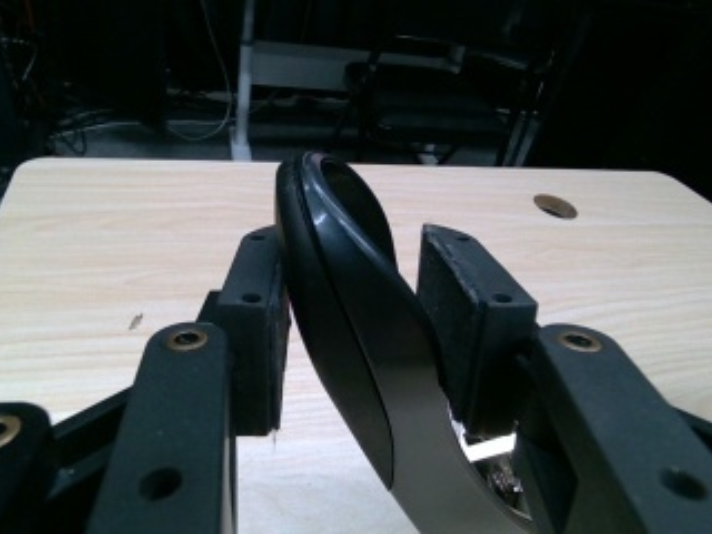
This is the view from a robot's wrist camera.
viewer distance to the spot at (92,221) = 38.4 cm
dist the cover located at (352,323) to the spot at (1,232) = 38.2 cm
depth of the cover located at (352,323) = 8.6 cm
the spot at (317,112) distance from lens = 217.9 cm
